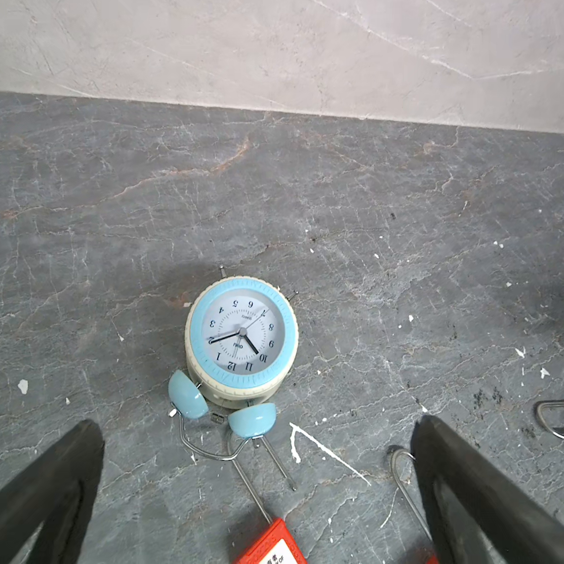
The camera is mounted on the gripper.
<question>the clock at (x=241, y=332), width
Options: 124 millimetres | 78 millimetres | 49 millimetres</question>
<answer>78 millimetres</answer>
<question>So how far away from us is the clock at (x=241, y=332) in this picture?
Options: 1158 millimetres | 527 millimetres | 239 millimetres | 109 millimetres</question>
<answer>239 millimetres</answer>
